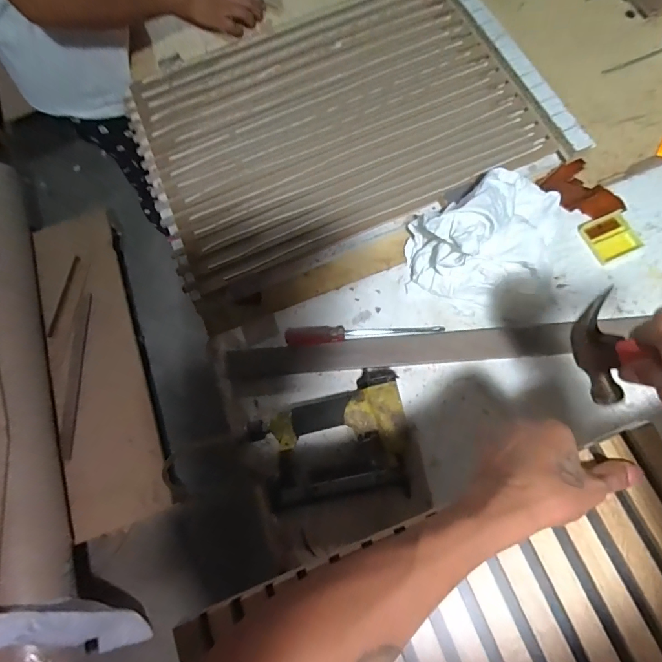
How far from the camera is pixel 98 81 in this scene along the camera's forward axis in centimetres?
71.0

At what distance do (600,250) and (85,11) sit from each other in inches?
34.36

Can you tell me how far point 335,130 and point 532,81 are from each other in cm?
31.5

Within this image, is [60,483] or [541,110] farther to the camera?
[60,483]

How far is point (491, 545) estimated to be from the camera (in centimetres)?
26.9

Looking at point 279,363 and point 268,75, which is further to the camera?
point 268,75

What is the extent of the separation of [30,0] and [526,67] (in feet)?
2.387

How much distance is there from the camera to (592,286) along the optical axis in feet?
1.821

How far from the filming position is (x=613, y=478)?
0.314 metres

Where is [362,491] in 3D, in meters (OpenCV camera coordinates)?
(0.039, 0.200, 0.487)

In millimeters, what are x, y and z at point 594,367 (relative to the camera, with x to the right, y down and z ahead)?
(225, 31, 334)

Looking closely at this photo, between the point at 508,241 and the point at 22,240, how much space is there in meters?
1.608

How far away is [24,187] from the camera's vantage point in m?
1.459

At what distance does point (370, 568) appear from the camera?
0.268m

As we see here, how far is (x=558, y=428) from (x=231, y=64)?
28.96 inches

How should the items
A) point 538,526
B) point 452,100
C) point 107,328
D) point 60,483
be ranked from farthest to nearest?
point 107,328, point 60,483, point 452,100, point 538,526

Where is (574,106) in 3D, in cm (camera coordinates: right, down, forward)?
(39.9, -36.7, 64.1)

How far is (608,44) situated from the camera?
2.245 feet

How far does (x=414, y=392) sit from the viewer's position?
1.760ft

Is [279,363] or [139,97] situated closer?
[279,363]

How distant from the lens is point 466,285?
20.65 inches

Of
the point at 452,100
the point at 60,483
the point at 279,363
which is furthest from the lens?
the point at 60,483

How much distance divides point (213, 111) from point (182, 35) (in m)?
0.241
